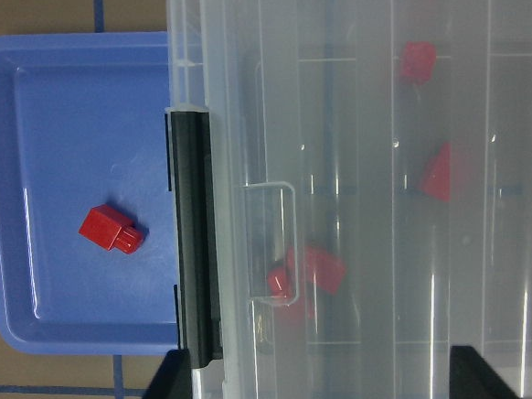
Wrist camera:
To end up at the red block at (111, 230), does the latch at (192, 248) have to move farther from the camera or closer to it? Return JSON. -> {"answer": "farther"}
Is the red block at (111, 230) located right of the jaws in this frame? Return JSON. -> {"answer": false}
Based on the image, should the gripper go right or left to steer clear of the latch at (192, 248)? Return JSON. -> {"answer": "right"}
